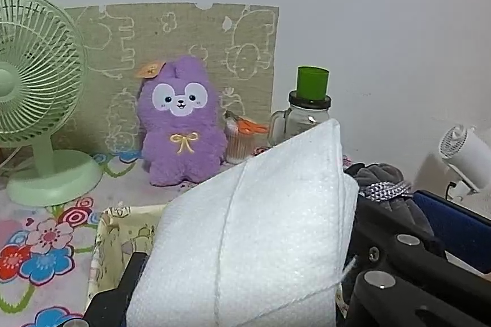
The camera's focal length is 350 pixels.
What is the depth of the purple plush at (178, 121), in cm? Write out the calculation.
True size ≈ 12.2 cm
Edge pixels: (144, 128), (217, 114)
Size in pixels = √((217 − 144)² + (128 − 114)²) = 74 px
Depth = focal length × true size / size in pixels = 350 × 12.2 / 74 = 57.7 cm
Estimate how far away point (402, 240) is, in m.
0.082
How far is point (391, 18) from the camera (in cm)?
61.7
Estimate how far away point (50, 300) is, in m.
0.339
